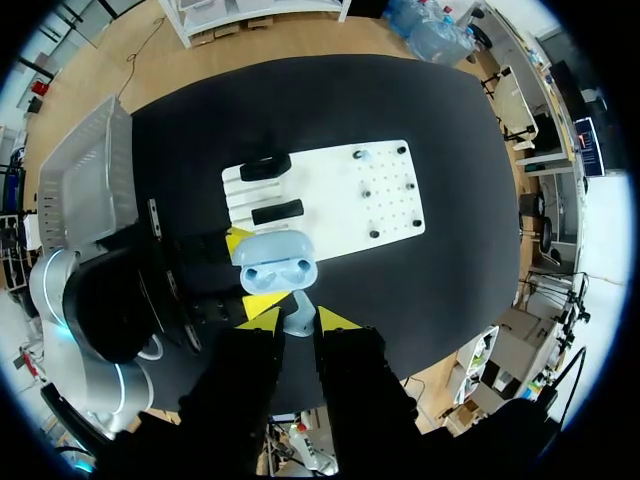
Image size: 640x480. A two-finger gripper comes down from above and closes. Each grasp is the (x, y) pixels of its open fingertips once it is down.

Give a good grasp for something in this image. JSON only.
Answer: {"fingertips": [[263, 155], [270, 188]]}

